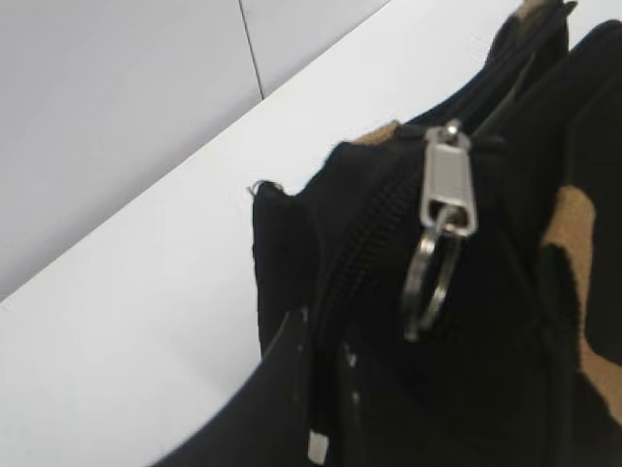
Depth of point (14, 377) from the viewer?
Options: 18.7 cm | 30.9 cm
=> 30.9 cm
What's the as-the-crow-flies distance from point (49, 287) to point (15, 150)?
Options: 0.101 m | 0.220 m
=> 0.101 m
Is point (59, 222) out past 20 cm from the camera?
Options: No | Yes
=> Yes
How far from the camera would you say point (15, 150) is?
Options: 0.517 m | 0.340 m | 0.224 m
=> 0.340 m
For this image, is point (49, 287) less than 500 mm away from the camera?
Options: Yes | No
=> Yes
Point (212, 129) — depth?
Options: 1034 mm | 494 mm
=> 494 mm
